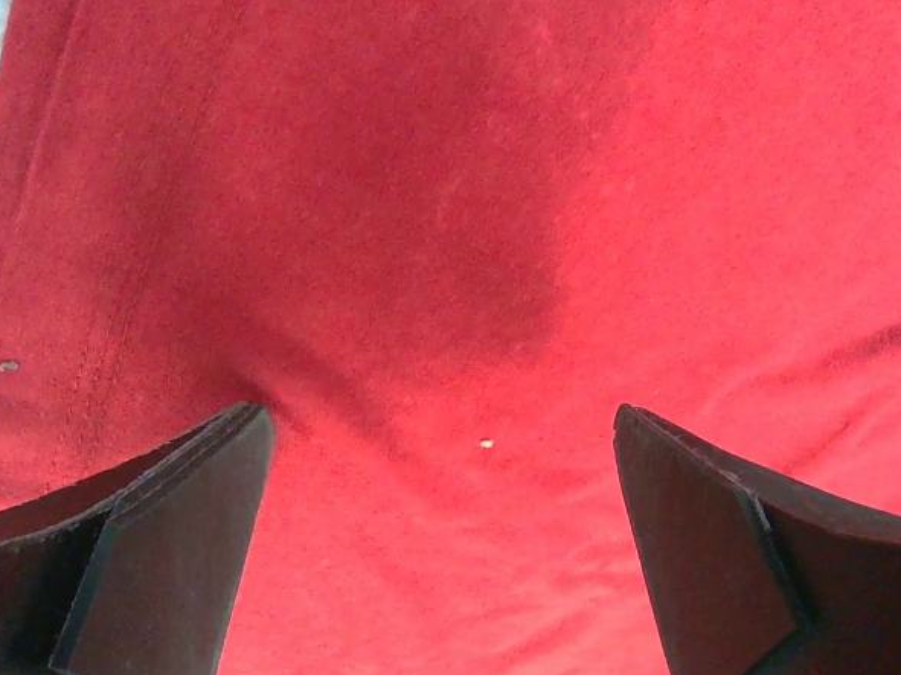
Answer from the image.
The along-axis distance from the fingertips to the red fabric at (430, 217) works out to 3.2 centimeters.
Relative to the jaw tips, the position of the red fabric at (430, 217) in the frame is higher.
